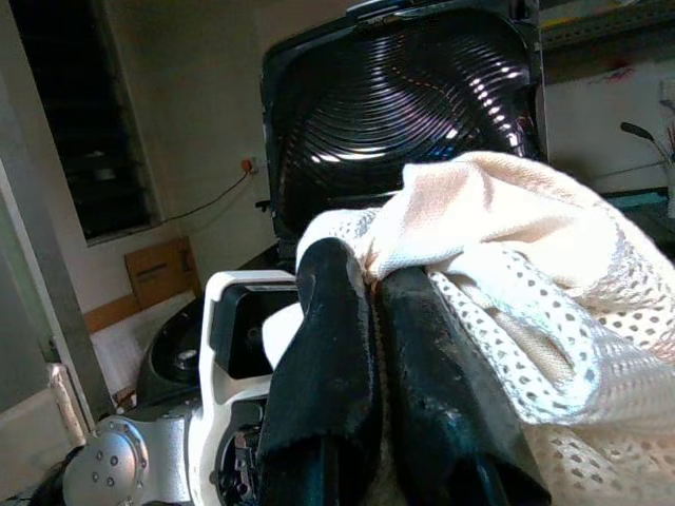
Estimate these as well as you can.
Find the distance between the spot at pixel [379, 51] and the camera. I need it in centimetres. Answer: ~70.4 cm
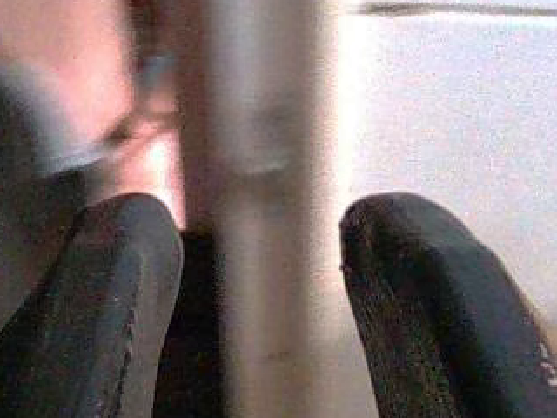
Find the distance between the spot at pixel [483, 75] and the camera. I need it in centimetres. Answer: ~29.2 cm
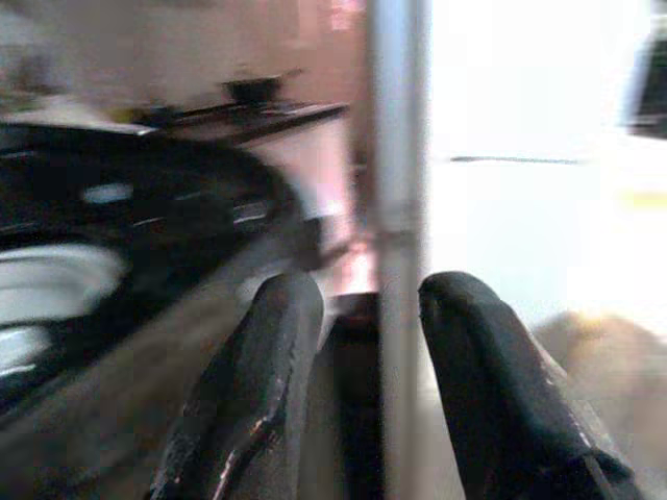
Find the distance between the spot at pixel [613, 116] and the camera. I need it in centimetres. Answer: ~34.9 cm
